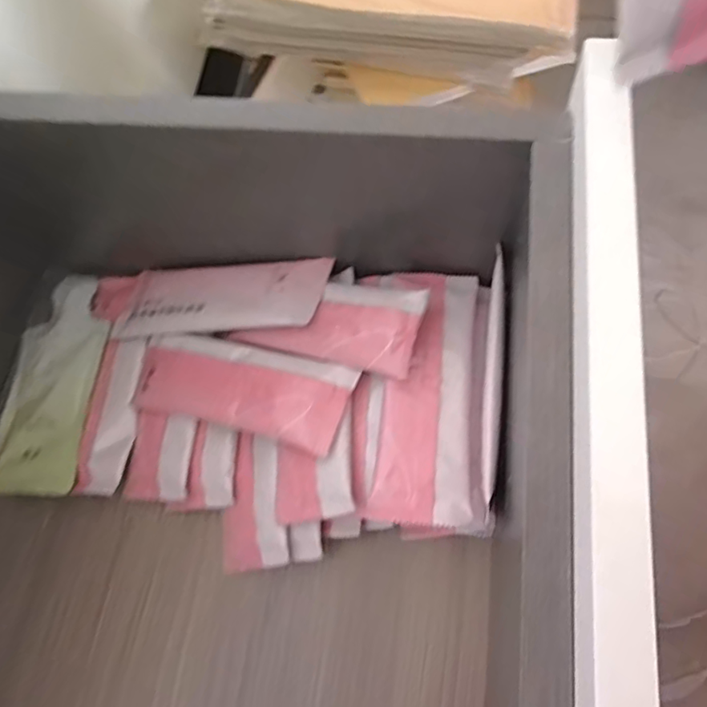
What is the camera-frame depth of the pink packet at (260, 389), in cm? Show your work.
Edge pixels: (145, 360), (344, 413)
Real size parallel to the image plane ≈ 13.3 cm
Size in the image = √((344 - 145)² + (413 - 360)²) = 206 px
Focal length ≈ 530 px
Distance from the camera = focal length · real size / size in the image = 530 · 13.3 / 206 = 34.2 cm
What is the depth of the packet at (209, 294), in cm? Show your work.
Edge pixels: (127, 305), (323, 291)
Real size parallel to the image plane ≈ 13.5 cm
Size in the image = √((323 - 127)² + (305 - 291)²) = 196 px
Distance from the camera = focal length · real size / size in the image = 530 · 13.5 / 196 = 36.5 cm
